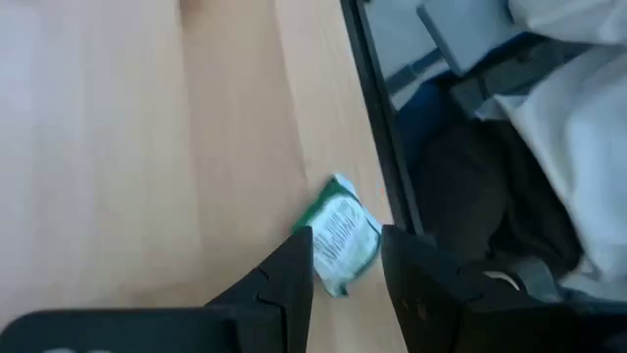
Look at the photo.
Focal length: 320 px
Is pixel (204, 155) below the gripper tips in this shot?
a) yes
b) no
b
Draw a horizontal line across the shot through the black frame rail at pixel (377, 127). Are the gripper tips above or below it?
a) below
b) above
a
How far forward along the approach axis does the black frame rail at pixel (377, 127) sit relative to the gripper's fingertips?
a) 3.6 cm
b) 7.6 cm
a
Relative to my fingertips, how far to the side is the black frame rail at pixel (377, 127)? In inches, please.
right: 0.6 in
